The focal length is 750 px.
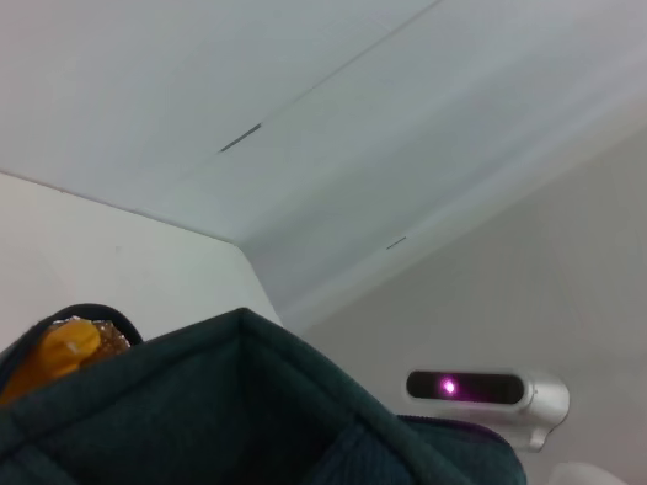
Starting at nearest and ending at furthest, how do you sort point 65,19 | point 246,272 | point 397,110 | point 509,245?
point 65,19 < point 397,110 < point 246,272 < point 509,245

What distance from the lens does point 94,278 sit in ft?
1.832

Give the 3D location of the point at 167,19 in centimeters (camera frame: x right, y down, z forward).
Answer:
(-9.4, -13.5, 45.1)

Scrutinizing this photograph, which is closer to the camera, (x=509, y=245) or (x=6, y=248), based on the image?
(x=6, y=248)

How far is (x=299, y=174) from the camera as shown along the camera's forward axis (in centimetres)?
79.4

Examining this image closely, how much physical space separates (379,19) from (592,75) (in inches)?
19.30

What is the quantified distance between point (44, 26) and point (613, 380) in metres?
1.283

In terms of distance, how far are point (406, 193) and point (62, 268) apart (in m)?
0.611

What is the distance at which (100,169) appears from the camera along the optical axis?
0.583 metres

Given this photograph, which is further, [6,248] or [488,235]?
[488,235]

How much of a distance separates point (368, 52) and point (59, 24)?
0.894 feet

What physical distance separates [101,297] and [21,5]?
0.774 ft

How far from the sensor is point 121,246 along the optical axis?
0.628 m

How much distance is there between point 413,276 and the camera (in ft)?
4.910

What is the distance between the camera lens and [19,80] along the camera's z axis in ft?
1.443

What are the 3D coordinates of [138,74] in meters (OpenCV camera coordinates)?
(-0.122, -0.111, 0.490)

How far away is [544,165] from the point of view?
130.0cm

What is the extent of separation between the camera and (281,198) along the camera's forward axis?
83.6 cm

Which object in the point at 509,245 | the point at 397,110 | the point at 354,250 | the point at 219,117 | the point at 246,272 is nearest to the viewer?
the point at 219,117

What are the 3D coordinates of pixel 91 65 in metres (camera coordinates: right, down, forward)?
(-0.143, -0.109, 0.458)

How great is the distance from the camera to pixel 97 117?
0.513 metres

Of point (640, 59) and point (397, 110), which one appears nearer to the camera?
point (397, 110)

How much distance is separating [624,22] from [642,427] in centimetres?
85.7
